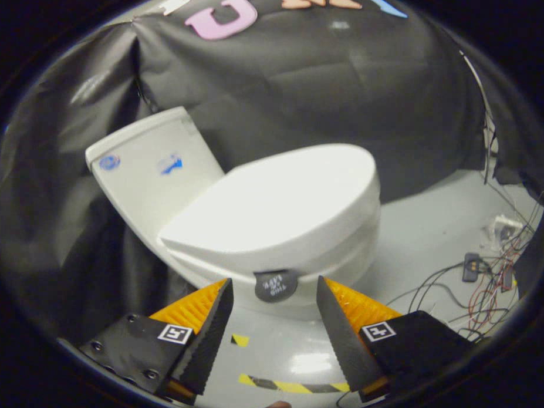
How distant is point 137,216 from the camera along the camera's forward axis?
0.37 meters

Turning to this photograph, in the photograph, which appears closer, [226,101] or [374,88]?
[374,88]

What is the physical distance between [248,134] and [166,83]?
473 millimetres

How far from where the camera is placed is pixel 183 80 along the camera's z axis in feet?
1.82

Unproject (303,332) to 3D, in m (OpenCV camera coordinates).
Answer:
(0.090, 0.442, 0.449)

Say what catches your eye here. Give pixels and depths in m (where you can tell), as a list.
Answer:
- white cistern (153, 172): 0.409 m
- grey floor (426, 236): 0.546 m
- bowl (308, 272)

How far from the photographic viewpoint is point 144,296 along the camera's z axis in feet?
1.55

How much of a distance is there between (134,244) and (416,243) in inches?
38.63

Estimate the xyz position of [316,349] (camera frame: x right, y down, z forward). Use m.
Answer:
(0.123, 0.477, 0.388)

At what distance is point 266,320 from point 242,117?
0.80m

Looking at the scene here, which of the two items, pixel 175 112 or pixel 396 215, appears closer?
pixel 175 112

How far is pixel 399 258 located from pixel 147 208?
2.513 feet

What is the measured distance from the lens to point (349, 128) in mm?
591

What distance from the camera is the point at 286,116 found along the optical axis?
1.978 ft

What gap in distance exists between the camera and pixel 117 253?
1.476 feet

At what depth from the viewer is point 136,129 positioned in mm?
361

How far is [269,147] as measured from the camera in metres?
0.68

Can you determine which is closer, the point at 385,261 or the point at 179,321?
the point at 179,321
